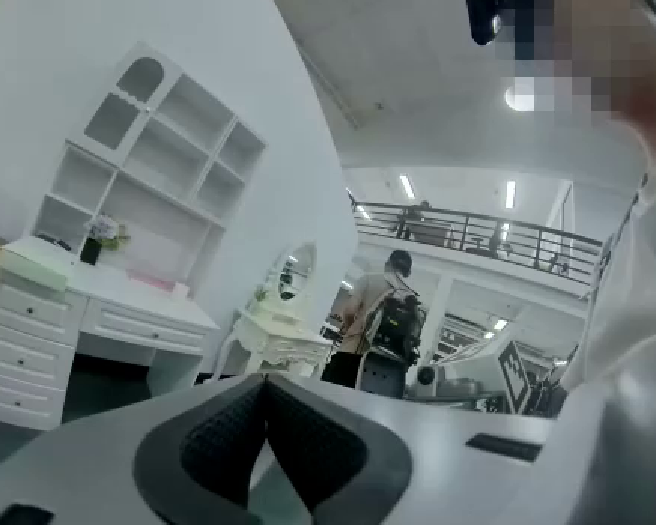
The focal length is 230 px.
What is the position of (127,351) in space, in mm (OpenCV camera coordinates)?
(-1259, 598, 1034)

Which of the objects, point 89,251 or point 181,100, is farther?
point 181,100

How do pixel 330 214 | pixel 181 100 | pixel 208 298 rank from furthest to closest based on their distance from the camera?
1. pixel 330 214
2. pixel 208 298
3. pixel 181 100

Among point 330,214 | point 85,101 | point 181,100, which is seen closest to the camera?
point 85,101

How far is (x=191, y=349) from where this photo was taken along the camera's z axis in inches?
33.37

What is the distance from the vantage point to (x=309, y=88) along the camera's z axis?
170.4cm

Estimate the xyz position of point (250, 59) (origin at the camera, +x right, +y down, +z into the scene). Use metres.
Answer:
(-0.432, -1.390, 1.172)

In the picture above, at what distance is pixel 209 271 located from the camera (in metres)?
1.19

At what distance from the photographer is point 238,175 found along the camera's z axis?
3.922 feet

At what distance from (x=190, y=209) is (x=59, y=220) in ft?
2.32

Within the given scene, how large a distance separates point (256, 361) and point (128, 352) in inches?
34.67

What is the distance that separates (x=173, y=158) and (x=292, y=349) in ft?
5.09

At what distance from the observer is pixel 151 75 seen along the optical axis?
2.197 feet

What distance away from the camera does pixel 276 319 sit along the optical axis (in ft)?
6.04

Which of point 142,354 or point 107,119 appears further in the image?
point 142,354

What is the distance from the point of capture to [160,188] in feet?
2.84

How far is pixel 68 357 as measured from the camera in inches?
16.77

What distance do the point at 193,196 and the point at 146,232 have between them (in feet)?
1.23

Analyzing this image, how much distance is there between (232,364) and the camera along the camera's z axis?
1.65 metres

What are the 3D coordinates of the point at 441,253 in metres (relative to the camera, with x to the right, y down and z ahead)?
(2.034, -0.159, 4.067)

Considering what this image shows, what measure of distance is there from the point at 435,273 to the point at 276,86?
147.96 inches

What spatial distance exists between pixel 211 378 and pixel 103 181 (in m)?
1.63

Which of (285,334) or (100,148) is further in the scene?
(285,334)
